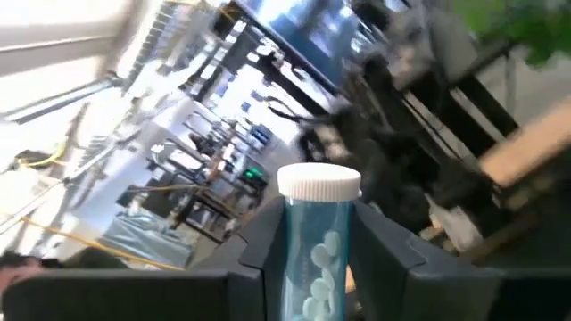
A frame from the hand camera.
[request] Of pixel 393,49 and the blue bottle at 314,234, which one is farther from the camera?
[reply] Pixel 393,49 is further.
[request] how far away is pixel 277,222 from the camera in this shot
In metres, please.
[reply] Depth: 0.082 metres.
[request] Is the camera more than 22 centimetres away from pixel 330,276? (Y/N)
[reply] N
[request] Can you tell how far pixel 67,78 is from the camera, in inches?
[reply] It's about 151.0 inches away.
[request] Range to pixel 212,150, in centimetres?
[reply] I'd estimate 515.3 centimetres.
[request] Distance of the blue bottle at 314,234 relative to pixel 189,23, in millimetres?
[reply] Close to 5358 millimetres.
